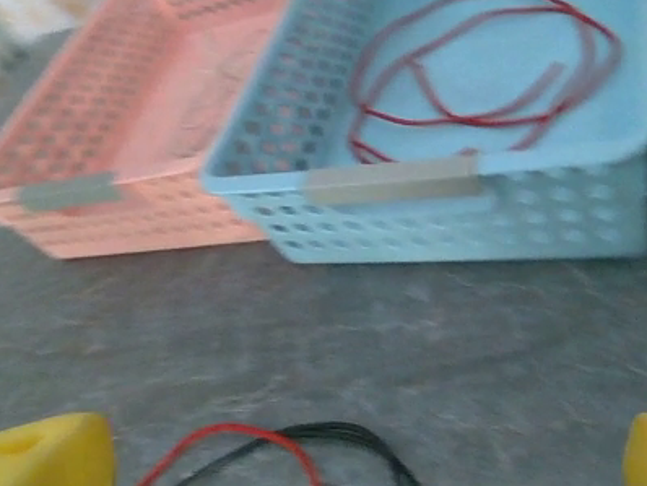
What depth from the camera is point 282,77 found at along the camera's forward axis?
0.376 meters

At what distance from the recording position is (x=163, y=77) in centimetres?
58.3

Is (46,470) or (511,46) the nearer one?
(46,470)

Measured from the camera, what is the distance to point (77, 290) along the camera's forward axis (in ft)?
1.480

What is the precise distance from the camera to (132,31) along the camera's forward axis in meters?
0.564

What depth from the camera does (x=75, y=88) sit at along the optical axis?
51.0 cm

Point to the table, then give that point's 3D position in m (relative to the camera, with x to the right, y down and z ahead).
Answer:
[525, 340], at (0.091, 0.044, 0.282)

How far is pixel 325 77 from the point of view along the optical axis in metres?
0.417

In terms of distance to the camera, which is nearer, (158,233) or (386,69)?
(158,233)

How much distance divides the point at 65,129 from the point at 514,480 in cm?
41.2

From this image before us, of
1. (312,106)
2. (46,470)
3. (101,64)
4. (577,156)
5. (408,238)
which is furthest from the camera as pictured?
(101,64)

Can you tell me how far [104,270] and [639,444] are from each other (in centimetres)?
41.3

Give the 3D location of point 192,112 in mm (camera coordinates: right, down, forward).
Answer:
(-107, -107, 523)

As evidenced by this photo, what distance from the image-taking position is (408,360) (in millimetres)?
303

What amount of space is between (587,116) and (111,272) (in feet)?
1.060

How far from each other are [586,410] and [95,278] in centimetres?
33.1

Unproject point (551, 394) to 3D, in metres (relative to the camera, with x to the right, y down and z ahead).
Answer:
(0.095, 0.063, 0.263)

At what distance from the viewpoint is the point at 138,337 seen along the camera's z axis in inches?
15.54
